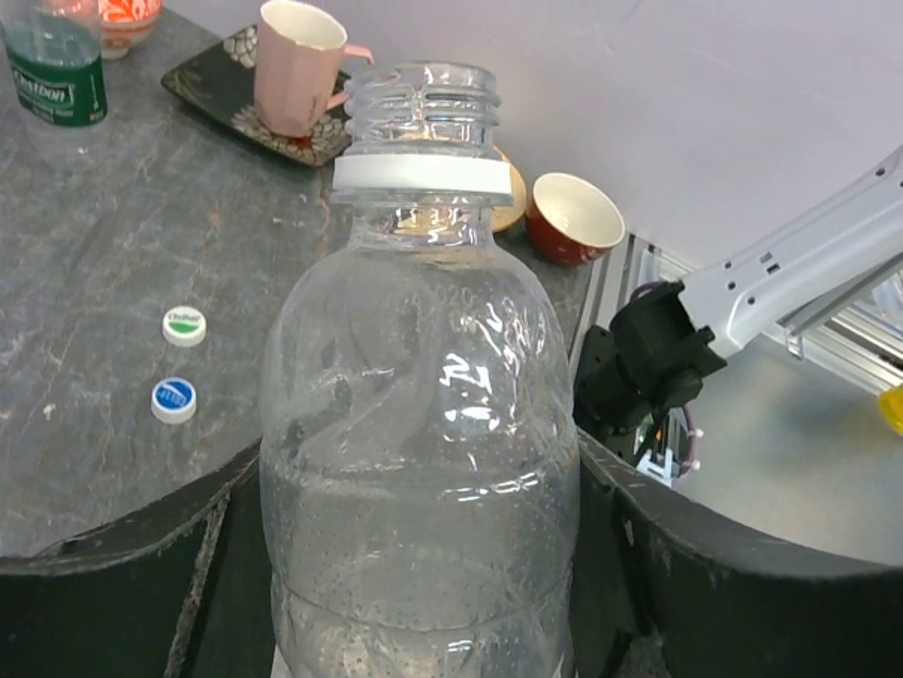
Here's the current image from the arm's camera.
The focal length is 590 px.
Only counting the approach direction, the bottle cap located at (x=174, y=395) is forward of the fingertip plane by 16.8cm.
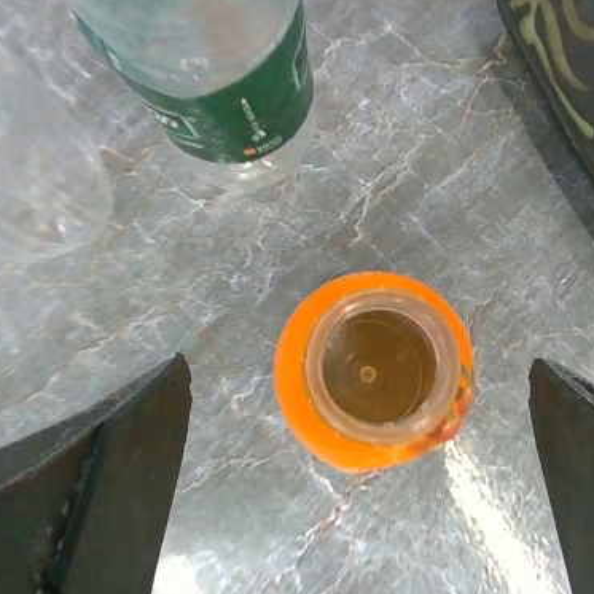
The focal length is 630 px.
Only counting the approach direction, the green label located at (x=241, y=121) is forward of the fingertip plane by 8.0cm.
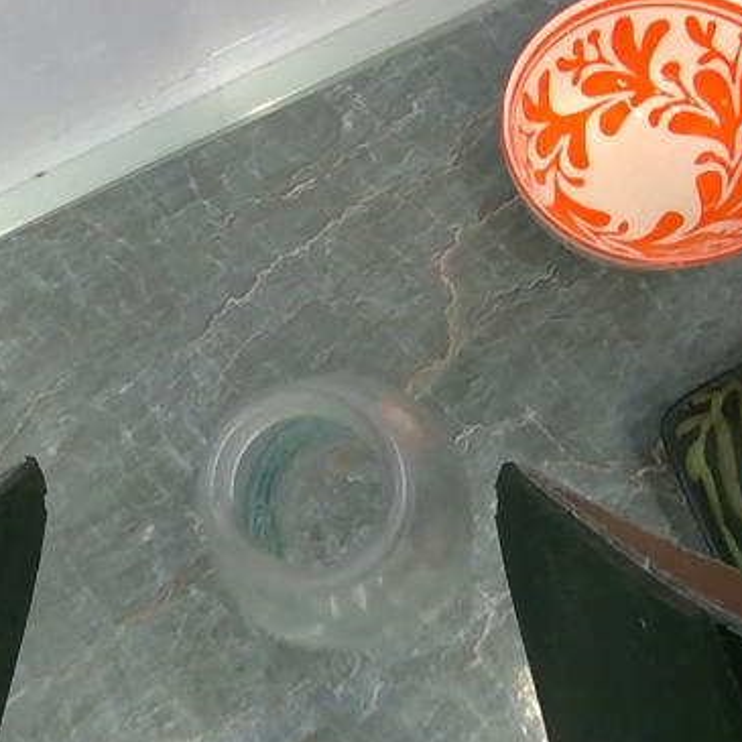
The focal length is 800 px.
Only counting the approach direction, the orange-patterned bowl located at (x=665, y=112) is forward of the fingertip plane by 21.6cm.
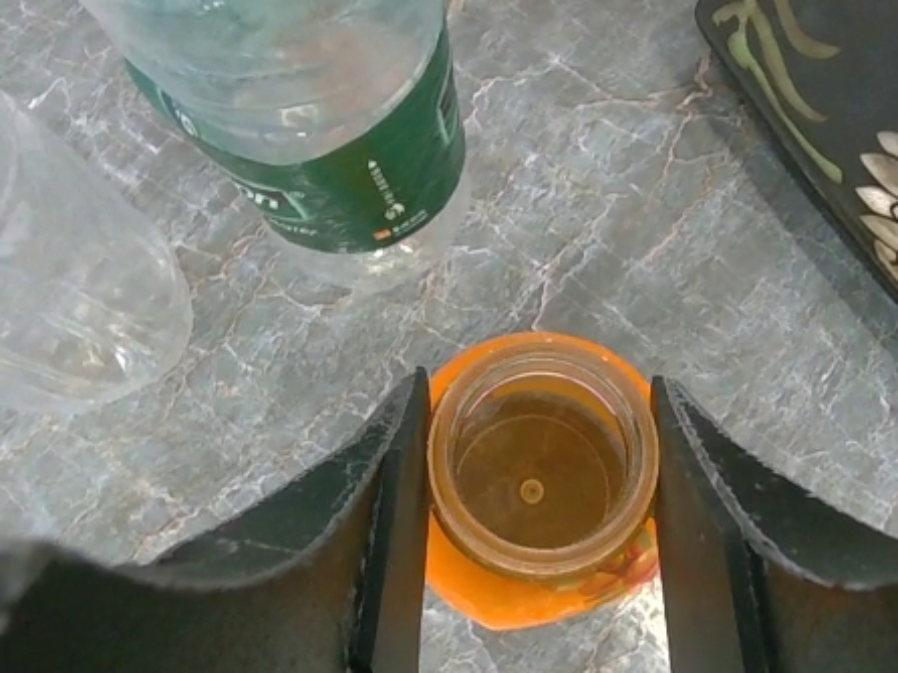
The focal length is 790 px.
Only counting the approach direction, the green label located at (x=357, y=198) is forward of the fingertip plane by 4.3cm.
